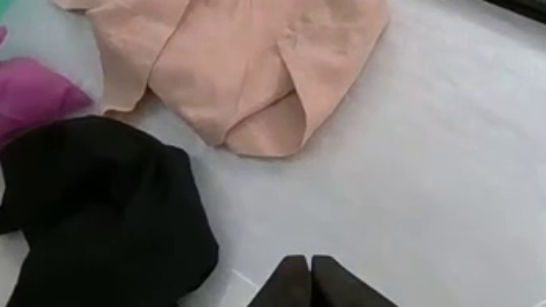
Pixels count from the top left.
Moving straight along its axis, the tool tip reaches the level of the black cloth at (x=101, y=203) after 23.2 cm.
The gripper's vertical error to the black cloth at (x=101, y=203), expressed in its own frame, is 7.9 cm down.
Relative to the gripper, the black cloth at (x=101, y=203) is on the left.
